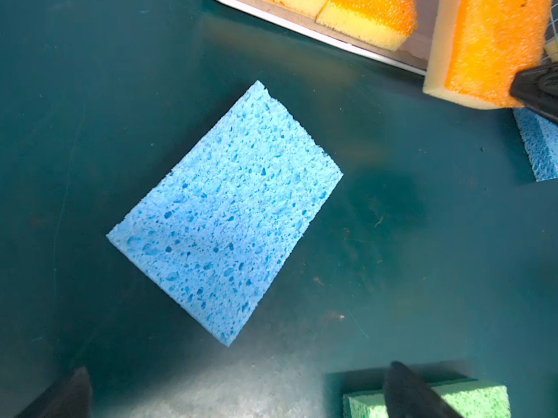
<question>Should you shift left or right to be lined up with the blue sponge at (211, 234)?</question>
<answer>For the blue sponge at (211, 234), it's left.</answer>
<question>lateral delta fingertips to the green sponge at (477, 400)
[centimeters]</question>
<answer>For the green sponge at (477, 400): 15.2 centimeters right.</answer>
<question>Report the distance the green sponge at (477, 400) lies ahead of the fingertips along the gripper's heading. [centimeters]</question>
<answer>5.1 centimeters in the pointing direction.</answer>
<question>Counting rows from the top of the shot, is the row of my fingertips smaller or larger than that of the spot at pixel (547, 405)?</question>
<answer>The row number is smaller for the fingertips.</answer>
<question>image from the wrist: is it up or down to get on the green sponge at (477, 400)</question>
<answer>Direction: down.</answer>
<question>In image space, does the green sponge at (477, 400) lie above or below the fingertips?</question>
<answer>In the picture, the green sponge at (477, 400) is below the fingertips.</answer>
